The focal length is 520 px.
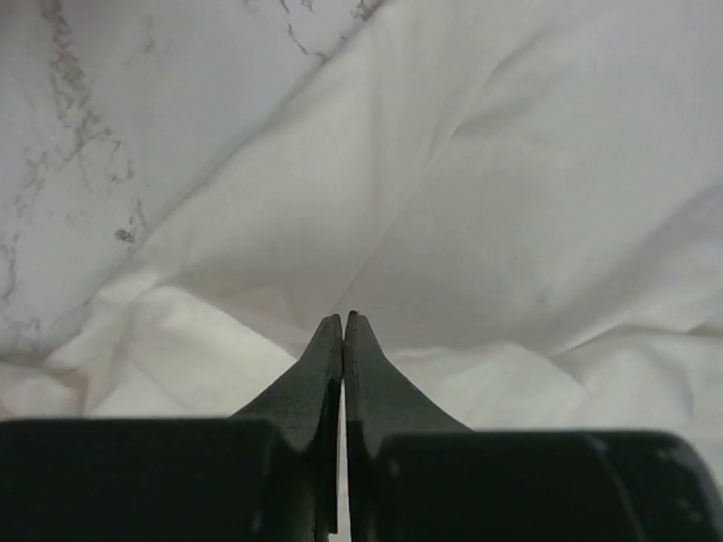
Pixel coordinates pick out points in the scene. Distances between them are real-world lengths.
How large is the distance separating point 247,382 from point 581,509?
0.27 meters

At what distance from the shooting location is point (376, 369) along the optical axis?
0.10 metres

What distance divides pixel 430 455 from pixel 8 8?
1.024ft

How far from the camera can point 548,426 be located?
300 mm

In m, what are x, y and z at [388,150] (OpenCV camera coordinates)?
(0.014, -0.063, 0.270)

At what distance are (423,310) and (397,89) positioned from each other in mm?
117

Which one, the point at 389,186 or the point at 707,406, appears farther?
the point at 707,406

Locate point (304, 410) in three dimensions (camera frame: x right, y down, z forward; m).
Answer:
(-0.009, 0.022, 0.081)

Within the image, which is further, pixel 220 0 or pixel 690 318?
pixel 690 318

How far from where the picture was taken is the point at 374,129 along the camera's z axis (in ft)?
0.88

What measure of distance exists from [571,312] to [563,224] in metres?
0.05

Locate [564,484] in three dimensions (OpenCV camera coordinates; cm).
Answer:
(1.2, 1.3, 3.1)

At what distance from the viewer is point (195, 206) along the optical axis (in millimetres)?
268

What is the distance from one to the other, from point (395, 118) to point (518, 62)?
69 mm

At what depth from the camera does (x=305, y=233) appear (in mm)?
274

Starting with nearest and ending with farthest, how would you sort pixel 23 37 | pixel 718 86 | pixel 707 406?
1. pixel 23 37
2. pixel 718 86
3. pixel 707 406

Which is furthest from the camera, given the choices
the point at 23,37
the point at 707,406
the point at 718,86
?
the point at 707,406

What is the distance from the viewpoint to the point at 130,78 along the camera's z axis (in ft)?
0.84

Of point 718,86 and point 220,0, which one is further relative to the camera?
point 718,86

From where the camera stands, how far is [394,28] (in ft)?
0.85

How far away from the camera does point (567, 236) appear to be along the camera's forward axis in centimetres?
28.3

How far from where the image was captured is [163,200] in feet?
0.87

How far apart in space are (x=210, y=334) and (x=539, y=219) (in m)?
0.19
